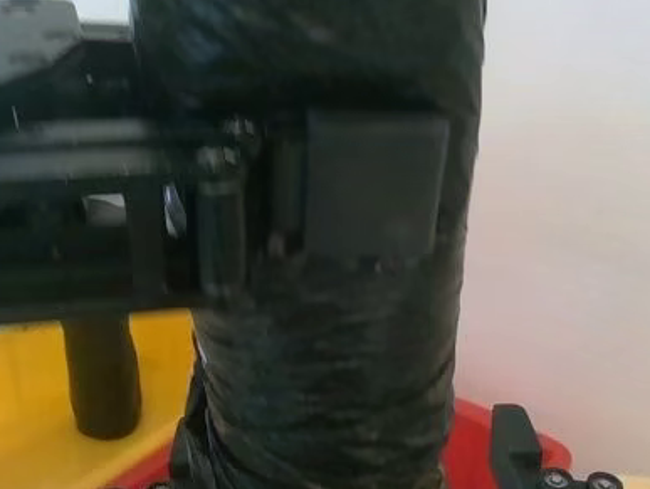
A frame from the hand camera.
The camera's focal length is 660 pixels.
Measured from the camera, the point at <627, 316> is three hundred eighty-three millimetres away.
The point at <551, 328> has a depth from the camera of four hundred eighteen millimetres.
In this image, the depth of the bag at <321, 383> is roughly one hundred six millimetres.
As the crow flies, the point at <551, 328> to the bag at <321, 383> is three hundred forty-five millimetres.
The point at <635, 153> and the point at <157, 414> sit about three hundred sixty millimetres from each other.
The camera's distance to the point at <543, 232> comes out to four hundred three millimetres.
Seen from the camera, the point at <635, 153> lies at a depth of three hundred fifty-five millimetres.
